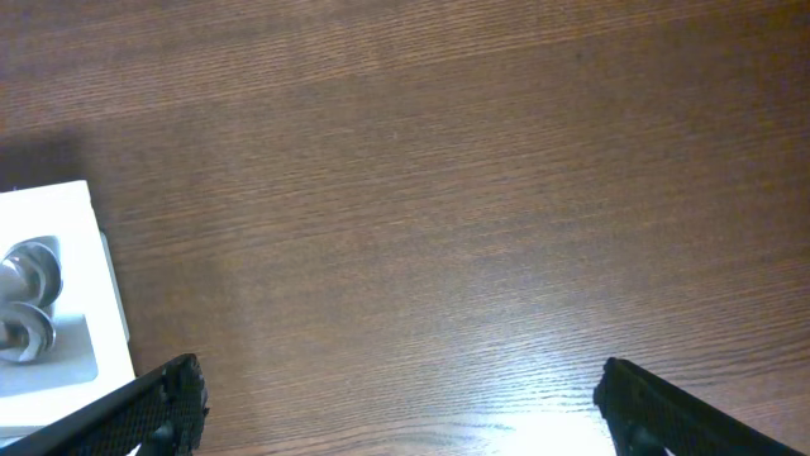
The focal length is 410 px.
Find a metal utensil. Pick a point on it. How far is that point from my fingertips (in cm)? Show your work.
Where the fingertips would meet: at (400, 377), depth: about 9.5 cm
Metal utensil: at (27, 324), depth: about 24.8 cm
Forward = object depth - fingertip depth = 24.8 - 9.5 = 15.3 cm
Right of the fingertips: about -22.8 cm
Down from the fingertips: about 2.5 cm
Distance = sqrt(forward^2 + right^2 + down^2) = sqrt(15.3^2 + (-22.8)^2 + 2.5^2) = 27.6 cm
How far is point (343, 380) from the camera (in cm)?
29.5
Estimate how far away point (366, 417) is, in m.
0.297
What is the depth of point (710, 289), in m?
0.305
